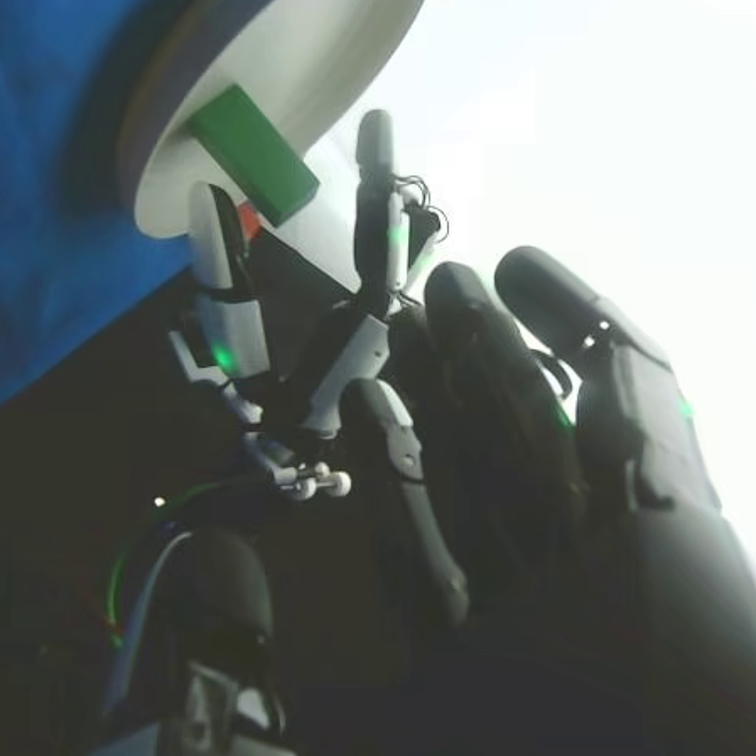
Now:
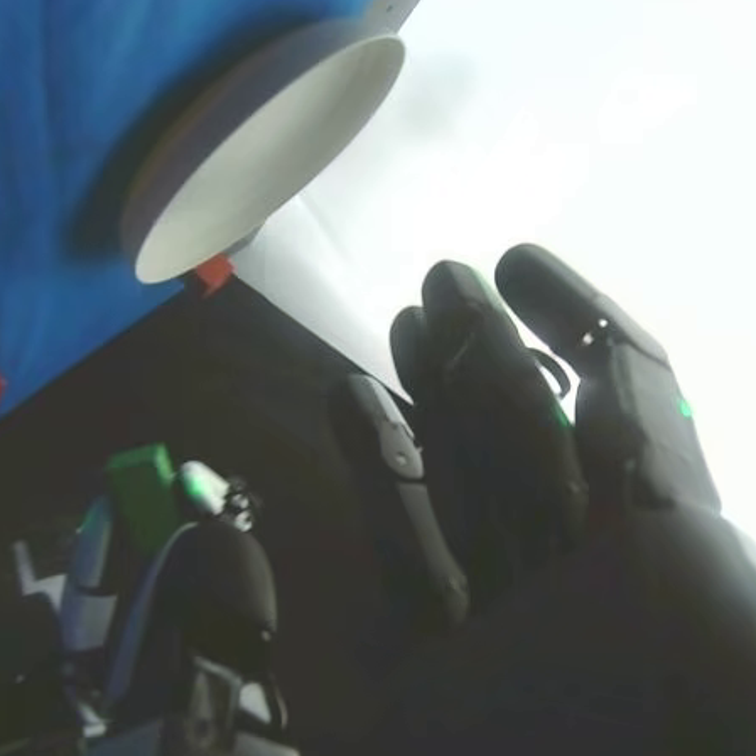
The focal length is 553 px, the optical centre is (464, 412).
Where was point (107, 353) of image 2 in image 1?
[134, 317]
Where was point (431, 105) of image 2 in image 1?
[475, 23]
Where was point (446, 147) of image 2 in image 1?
[493, 73]
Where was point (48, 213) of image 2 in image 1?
[22, 160]
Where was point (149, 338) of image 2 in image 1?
[177, 300]
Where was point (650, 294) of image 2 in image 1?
[729, 241]
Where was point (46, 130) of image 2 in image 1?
out of view
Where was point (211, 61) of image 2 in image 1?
out of view
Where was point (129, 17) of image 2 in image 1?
out of view
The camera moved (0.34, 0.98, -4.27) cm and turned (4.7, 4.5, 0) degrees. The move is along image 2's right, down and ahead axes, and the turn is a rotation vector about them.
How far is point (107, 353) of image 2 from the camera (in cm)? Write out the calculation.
Match in image 1: (134, 317)
Lens distortion: small
Without the rotation = (134, 317) rotated by (-4.7, -4.5, 0) degrees = (76, 359)
Shift in x = 76 − 107 = -31 px
Pixels from centre = 76 − 464 = -388 px
Depth = (focal length × move right − pixels from centre × move ahead) / shift = (553 × 0.34 − (-388) × (-4.27)) / (-31) = (188.02 − 1656.76) / (-31) = -1468.74 / (-31) = 47.4 cm
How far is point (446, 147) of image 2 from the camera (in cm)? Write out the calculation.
Match in image 1: (493, 73)
Lens distortion: small
Without the rotation = (493, 73) rotated by (-4.7, -4.5, 0) degrees = (449, 133)
Shift in y = 133 − 147 = -14 px
Pixels from centre = 133 − 412 = -279 px
Depth = (focal length × move down − pixels from centre × move ahead) / shift = (553 × 0.98 − (-279) × (-4.27)) / (-14) = (541.94 − 1191.33) / (-14) = -649.39 / (-14) = 46.4 cm
